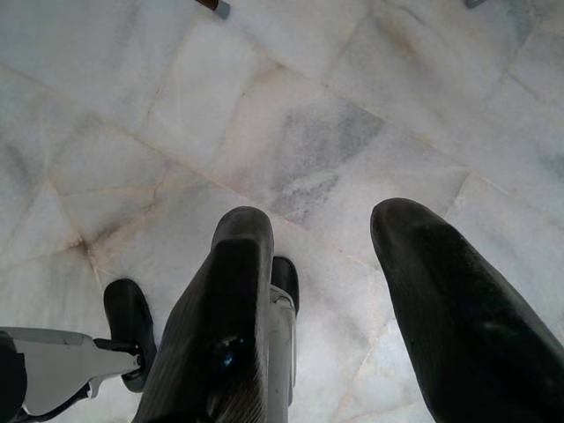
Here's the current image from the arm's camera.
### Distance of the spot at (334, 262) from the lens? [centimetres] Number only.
64.4

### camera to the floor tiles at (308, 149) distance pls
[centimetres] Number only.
65.5

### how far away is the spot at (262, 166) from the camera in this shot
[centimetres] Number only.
65.4

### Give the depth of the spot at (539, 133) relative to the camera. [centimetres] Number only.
65.7

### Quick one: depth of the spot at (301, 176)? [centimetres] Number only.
65.3

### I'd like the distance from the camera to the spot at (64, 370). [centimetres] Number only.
38.0

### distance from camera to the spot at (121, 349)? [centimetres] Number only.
51.6

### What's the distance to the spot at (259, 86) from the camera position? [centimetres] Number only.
66.0

